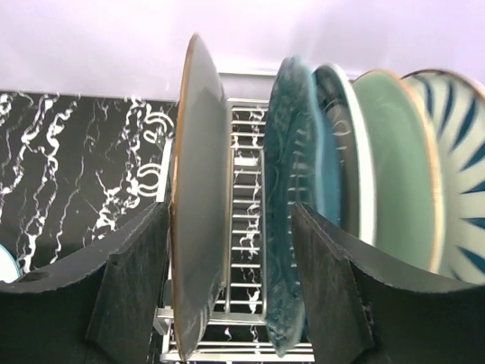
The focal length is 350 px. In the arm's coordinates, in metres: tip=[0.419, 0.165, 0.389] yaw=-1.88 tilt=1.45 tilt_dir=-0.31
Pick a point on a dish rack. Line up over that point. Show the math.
Dish rack: pixel (235, 332)
Spot straight below the gripper: (224, 260)
Gap right in the picture ≈ 0.024 m
Gap up in the picture ≈ 0.001 m
Picture right, in the arm's axes = (cos(yaw), sin(yaw)) = (cos(-1.88), sin(-1.88)) = (-0.304, -0.953)
Picture up, in the arm's axes = (-sin(yaw), cos(yaw)) = (0.953, -0.304)
Move = gap right * picture right + gap up * picture up = 0.024 * (-0.304, -0.953) + 0.001 * (0.953, -0.304) = (-0.006, -0.023) m
Goal = tip + move = (0.419, 0.165) + (-0.006, -0.023) = (0.413, 0.142) m
Length of the move = sqrt((-0.006)^2 + (-0.023)^2) = 0.024 m
Lined up before the move (within 0.02 m)? 0.024 >= 0.02, so no
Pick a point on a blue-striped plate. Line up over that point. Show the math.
Blue-striped plate: pixel (476, 134)
Spot straight below the gripper: (224, 260)
Gap right in the picture ≈ 0.145 m
Gap up in the picture ≈ 0.060 m
Picture right, in the arm's axes = (cos(yaw), sin(yaw)) = (cos(-1.88), sin(-1.88)) = (-0.304, -0.953)
Picture up, in the arm's axes = (-sin(yaw), cos(yaw)) = (0.953, -0.304)
Move = gap right * picture right + gap up * picture up = 0.145 * (-0.304, -0.953) + 0.060 * (0.953, -0.304) = (0.013, -0.156) m
Goal = tip + move = (0.419, 0.165) + (0.013, -0.156) = (0.432, 0.009) m
Length of the move = sqrt(0.013^2 + (-0.156)^2) = 0.157 m
Lined up before the move (within 0.02 m)? 0.157 >= 0.02, so no
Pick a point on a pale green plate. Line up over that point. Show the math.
Pale green plate: pixel (402, 134)
Spot straight below the gripper: (224, 260)
Gap right in the picture ≈ 0.100 m
Gap up in the picture ≈ 0.058 m
Picture right, in the arm's axes = (cos(yaw), sin(yaw)) = (cos(-1.88), sin(-1.88)) = (-0.304, -0.953)
Picture up, in the arm's axes = (-sin(yaw), cos(yaw)) = (0.953, -0.304)
Move = gap right * picture right + gap up * picture up = 0.100 * (-0.304, -0.953) + 0.058 * (0.953, -0.304) = (0.025, -0.113) m
Goal = tip + move = (0.419, 0.165) + (0.025, -0.113) = (0.444, 0.052) m
Length of the move = sqrt(0.025^2 + (-0.113)^2) = 0.116 m
Lined up before the move (within 0.02 m)? 0.116 >= 0.02, so no
